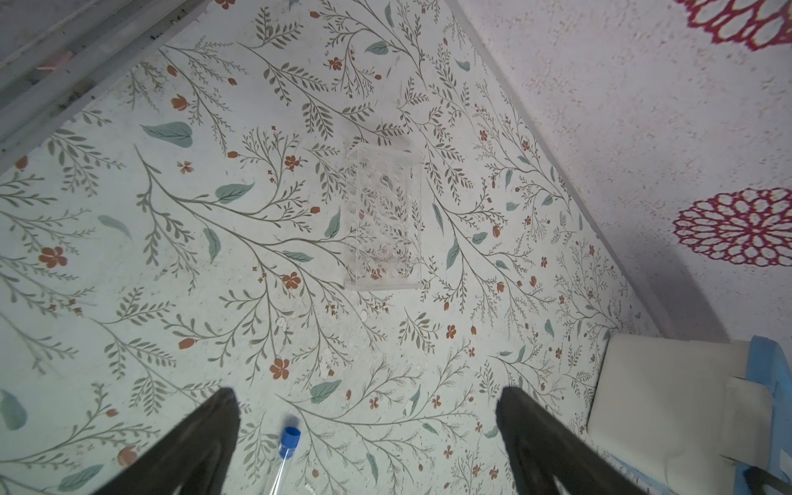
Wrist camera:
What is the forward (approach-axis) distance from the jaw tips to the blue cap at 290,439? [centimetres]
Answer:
8.7 cm
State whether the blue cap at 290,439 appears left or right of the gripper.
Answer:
left
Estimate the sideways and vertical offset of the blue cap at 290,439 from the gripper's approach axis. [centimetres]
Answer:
7.1 cm left, 16.6 cm down
